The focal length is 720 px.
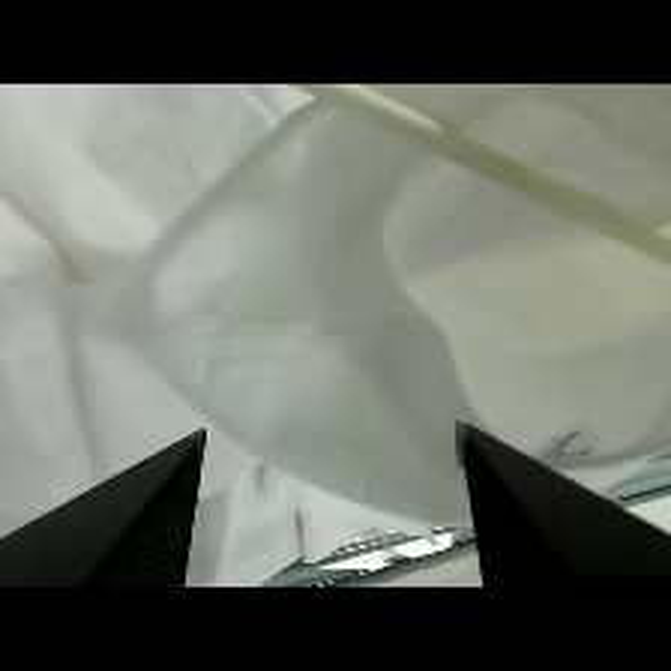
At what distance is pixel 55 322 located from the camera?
27.2 cm

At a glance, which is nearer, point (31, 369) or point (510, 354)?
point (31, 369)

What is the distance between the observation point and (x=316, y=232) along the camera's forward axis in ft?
1.104

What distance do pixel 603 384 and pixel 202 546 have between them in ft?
0.741

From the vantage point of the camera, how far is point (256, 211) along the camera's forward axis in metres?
0.322

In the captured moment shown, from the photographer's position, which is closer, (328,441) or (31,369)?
(31,369)

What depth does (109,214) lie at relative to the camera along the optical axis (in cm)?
28.4

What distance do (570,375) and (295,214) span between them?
0.173 m

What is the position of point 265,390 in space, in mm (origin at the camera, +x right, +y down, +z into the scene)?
(-23, 21, 342)

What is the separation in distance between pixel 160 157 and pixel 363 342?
13.3cm

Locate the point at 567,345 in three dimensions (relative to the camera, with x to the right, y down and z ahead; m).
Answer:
(0.135, -0.001, 0.383)

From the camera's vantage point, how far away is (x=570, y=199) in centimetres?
37.4

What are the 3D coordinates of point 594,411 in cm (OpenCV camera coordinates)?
(15.1, 3.5, 38.6)

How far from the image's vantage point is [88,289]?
28.1 cm

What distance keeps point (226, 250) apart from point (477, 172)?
0.440 ft

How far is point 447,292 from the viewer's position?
1.198 ft

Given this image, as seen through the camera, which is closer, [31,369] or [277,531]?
[31,369]

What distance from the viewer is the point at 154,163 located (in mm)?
290

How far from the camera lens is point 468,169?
0.356 m

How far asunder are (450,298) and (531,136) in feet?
0.296

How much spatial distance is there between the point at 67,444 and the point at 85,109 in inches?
5.26
